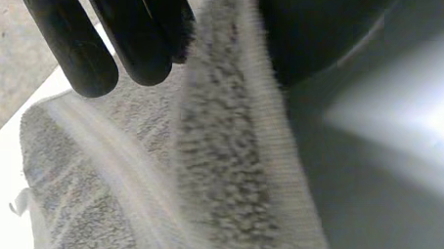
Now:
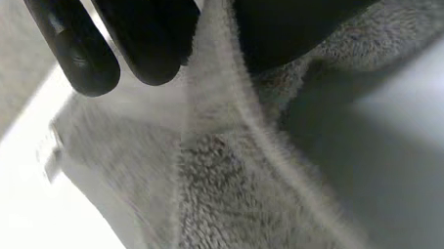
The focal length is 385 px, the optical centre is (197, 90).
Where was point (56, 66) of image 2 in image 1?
[37, 91]
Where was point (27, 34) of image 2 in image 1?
[13, 59]
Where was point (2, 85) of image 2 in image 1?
out of view
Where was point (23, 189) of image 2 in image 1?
out of view
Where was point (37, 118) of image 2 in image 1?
[11, 141]
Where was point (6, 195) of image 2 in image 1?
out of view
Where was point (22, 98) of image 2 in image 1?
[2, 117]
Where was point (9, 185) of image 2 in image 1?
out of view
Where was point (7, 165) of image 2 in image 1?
out of view
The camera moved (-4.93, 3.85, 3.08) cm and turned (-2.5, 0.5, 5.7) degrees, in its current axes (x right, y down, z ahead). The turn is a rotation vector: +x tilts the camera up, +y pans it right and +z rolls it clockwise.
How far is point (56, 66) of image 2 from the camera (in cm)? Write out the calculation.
Same point in image 1: (37, 91)
Lens distortion: small
Corrected for the turn = (37, 91) rotated by (2.5, -0.5, -5.7) degrees = (33, 90)
Parallax in y = 90 - 66 = 24 px
Pixels from centre = 90 - 90 = 0 px
Depth = (focal length * move down - pixels from centre * move ahead) / parallax = (385 * 3.85 - 0 * 3.08) / 24 = (1482.25 - 0) / 24 = 1482.25 / 24 = 61.8 cm
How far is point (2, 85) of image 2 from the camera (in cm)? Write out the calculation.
Same point in image 1: out of view, so can't triangulate
Depth by eye ~ 59.5 cm
